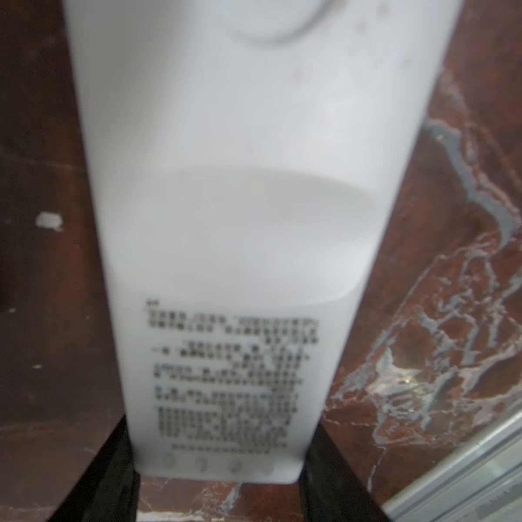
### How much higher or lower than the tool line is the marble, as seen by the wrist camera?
up by 4.6 cm

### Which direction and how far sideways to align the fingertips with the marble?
right by 8.3 cm

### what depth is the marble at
approximately 8.4 cm

